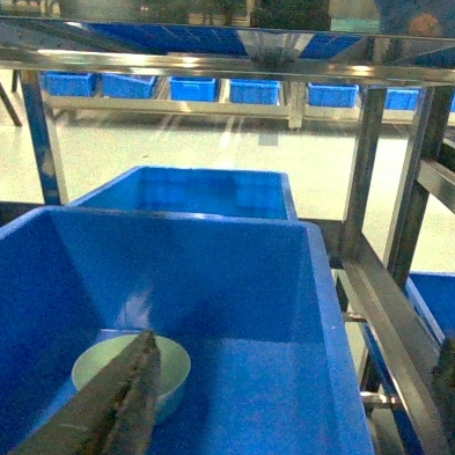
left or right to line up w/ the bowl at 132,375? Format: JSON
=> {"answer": "left"}
